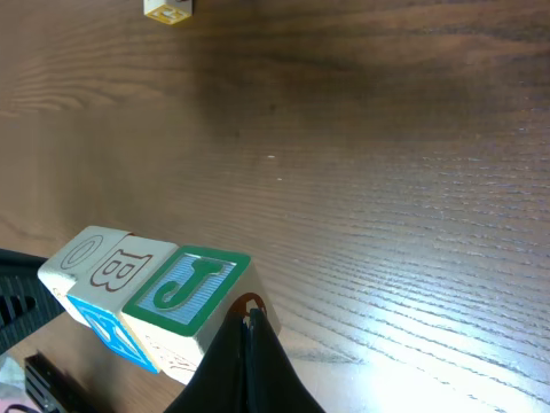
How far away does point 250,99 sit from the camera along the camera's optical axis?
27.4cm

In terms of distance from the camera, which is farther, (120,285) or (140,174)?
(140,174)

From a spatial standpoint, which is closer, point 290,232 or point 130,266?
point 130,266

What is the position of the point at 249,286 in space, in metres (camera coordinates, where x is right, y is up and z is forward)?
(-0.007, -0.021, 0.100)

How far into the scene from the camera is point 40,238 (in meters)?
0.53

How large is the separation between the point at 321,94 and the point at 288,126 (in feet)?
0.10

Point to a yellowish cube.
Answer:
[169, 10]

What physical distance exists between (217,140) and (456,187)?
0.17 meters

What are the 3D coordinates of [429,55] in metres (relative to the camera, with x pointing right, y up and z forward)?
(0.080, 0.079, 0.202)

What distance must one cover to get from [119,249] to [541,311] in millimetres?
188

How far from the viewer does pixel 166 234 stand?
344 millimetres

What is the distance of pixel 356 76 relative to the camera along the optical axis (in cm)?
22.6

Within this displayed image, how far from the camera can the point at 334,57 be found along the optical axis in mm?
234

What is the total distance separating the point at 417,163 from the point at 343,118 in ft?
0.17

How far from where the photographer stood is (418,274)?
214 mm

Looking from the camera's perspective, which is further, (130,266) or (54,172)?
(54,172)

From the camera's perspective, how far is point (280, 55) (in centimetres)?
25.6

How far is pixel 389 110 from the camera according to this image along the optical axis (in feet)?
0.71
